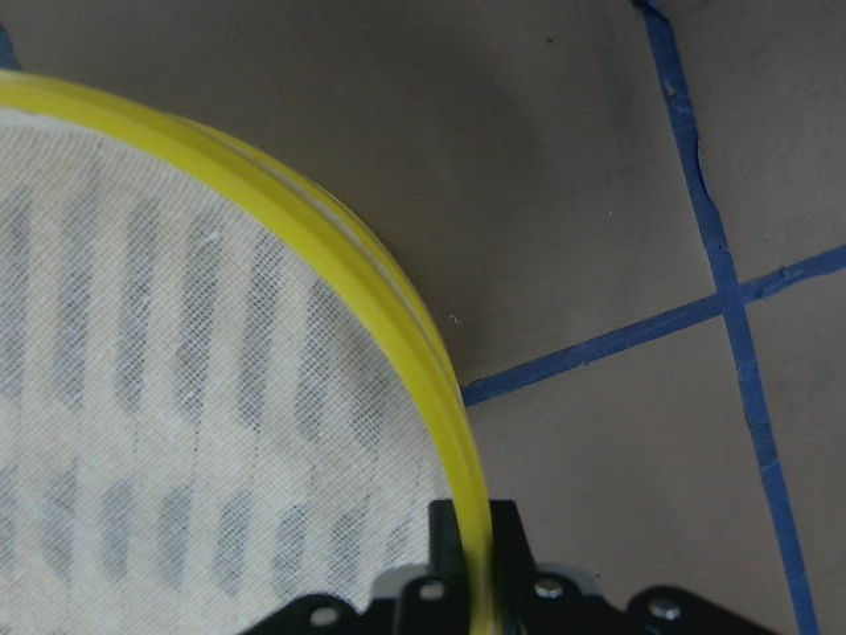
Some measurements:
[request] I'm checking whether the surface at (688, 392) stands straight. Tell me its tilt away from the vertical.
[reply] 90 deg
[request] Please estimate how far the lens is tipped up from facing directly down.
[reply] 13 deg
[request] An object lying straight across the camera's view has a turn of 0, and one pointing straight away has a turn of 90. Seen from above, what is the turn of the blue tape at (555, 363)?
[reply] 20 deg
